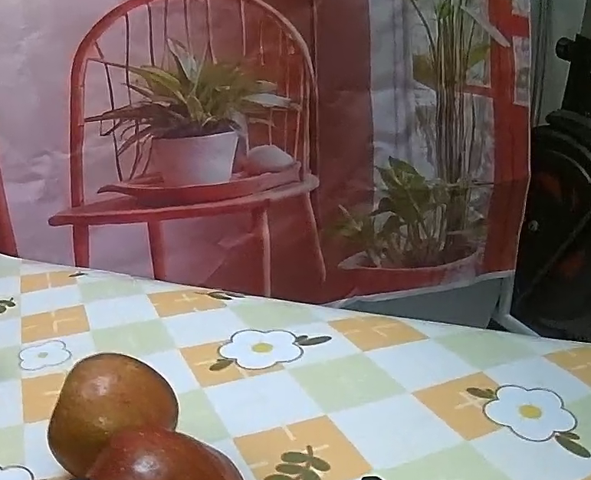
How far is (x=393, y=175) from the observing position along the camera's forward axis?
1069 millimetres

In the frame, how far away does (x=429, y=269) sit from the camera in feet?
3.803

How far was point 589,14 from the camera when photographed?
1036 mm

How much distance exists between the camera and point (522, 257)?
1.301m

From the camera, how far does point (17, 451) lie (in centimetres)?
26.9

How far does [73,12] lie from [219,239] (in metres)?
0.449

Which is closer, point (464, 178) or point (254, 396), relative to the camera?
point (254, 396)

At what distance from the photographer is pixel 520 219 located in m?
1.206

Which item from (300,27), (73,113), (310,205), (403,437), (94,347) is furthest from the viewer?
(310,205)

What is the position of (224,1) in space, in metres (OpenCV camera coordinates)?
(-0.102, -0.385, 0.859)

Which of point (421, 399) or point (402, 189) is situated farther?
point (402, 189)

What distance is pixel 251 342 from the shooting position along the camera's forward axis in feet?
1.273

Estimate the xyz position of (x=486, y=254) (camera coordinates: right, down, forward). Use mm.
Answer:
(415, 19, 1203)

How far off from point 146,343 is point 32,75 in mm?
584

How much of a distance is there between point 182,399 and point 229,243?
0.666m

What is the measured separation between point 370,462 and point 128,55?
0.748 m

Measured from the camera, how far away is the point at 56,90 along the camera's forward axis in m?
0.800

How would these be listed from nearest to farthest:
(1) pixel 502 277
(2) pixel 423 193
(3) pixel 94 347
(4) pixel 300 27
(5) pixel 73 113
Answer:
(3) pixel 94 347 < (5) pixel 73 113 < (4) pixel 300 27 < (2) pixel 423 193 < (1) pixel 502 277

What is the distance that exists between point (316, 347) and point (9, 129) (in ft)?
2.126

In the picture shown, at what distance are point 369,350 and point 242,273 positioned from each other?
64.5cm

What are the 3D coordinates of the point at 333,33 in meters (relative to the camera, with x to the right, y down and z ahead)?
(0.072, -0.358, 0.946)

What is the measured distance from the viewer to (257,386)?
33.4 centimetres

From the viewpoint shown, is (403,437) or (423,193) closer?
(403,437)
